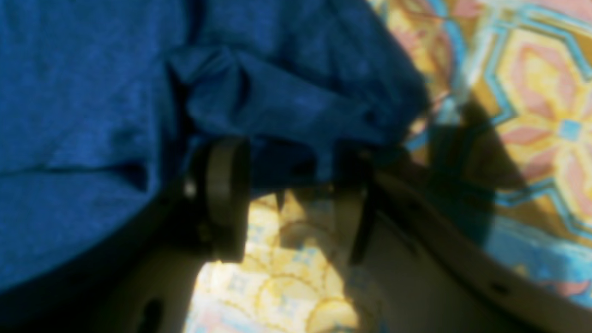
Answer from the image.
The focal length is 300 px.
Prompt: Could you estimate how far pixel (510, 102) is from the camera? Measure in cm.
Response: 12.9 cm

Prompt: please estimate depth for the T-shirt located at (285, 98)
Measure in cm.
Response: 13.0 cm

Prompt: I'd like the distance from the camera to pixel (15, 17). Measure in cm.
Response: 16.3 cm

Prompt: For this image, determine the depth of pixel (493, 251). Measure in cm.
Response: 13.0 cm

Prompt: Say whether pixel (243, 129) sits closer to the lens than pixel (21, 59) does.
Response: yep

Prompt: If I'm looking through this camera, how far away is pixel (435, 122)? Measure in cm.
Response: 13.5 cm

